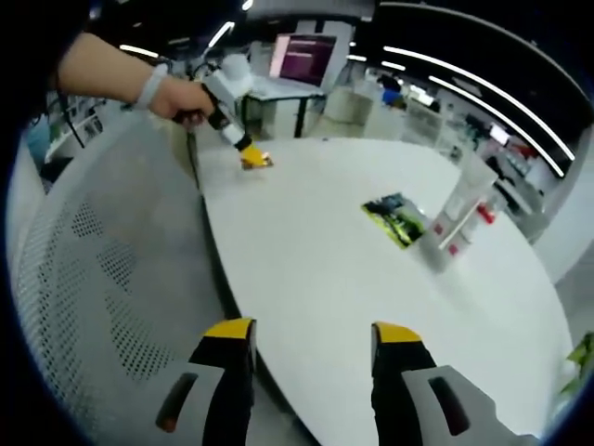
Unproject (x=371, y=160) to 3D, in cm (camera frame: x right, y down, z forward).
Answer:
(18.2, -21.2, 53.1)

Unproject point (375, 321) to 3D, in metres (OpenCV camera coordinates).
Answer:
(0.080, 0.108, 0.213)

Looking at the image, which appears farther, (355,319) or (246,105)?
(246,105)

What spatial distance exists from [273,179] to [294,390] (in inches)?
13.59

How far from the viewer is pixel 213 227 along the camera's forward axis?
10.40 inches

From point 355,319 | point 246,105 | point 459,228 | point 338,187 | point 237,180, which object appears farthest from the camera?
point 246,105

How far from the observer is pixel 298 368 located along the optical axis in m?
0.163

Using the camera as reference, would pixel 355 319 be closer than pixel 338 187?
Yes

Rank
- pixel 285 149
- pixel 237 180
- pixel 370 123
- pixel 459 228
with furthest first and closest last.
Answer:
1. pixel 370 123
2. pixel 285 149
3. pixel 237 180
4. pixel 459 228

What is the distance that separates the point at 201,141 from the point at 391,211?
69.70 inches

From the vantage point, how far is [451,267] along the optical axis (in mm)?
297

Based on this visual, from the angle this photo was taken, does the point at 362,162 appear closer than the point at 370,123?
Yes

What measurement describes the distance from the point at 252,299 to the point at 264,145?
40.8cm

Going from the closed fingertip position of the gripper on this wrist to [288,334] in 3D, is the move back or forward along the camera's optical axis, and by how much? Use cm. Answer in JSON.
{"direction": "forward", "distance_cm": 6.0}

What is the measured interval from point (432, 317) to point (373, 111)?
9.491 feet

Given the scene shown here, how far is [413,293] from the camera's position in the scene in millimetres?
248

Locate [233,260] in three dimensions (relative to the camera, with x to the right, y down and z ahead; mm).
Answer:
(-97, 36, 235)

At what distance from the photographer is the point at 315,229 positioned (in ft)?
0.973

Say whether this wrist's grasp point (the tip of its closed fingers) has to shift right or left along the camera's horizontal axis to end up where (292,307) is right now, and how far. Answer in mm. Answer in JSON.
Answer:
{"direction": "left", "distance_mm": 30}

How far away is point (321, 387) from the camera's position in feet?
0.498

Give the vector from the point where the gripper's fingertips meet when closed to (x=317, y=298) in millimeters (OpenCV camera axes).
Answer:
(-2, 23, 95)

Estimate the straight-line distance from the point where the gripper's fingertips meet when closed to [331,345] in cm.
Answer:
8.9

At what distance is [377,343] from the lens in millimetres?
84

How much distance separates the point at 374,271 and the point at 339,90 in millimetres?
3478

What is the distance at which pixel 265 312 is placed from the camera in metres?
0.199

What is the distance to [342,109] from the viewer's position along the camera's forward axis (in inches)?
112.80

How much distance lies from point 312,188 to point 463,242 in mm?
284
